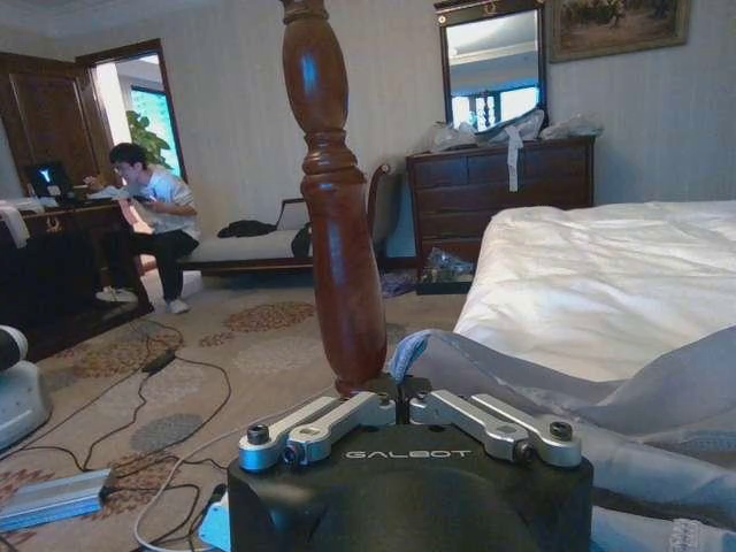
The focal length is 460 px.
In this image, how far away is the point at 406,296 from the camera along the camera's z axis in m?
2.983

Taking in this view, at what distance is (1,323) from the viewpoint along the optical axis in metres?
2.478

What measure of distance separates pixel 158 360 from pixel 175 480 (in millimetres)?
1074

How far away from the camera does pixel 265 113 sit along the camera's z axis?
3758 mm

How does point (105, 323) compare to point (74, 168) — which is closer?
point (105, 323)

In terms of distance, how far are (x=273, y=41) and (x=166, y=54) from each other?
1024 millimetres

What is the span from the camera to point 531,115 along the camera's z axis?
2.872 meters

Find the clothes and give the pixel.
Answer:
(406, 347)

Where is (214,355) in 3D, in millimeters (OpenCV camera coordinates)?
(-789, 376, 2296)

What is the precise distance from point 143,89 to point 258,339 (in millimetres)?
3163

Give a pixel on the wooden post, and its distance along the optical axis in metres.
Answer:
(336,219), 0.603 metres

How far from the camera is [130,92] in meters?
4.359

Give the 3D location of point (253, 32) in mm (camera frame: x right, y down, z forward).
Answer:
(-933, -1997, 3604)

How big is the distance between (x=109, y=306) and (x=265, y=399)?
2.027m

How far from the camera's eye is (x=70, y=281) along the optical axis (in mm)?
2972

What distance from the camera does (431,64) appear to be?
3306mm

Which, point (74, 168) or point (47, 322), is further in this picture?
point (74, 168)

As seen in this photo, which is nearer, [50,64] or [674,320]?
[674,320]

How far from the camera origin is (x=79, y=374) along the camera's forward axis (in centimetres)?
222.4
